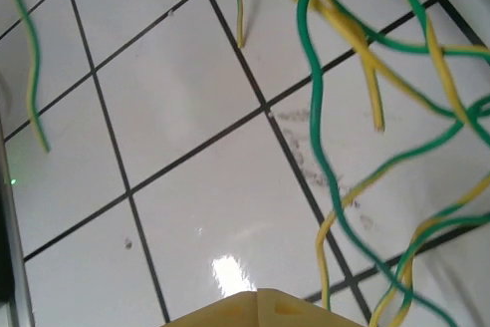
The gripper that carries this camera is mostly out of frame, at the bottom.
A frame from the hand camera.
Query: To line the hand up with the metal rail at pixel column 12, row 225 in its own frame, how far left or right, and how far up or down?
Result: 6.9 in left / 3.6 in down
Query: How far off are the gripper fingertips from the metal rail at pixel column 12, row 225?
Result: 10.1 in
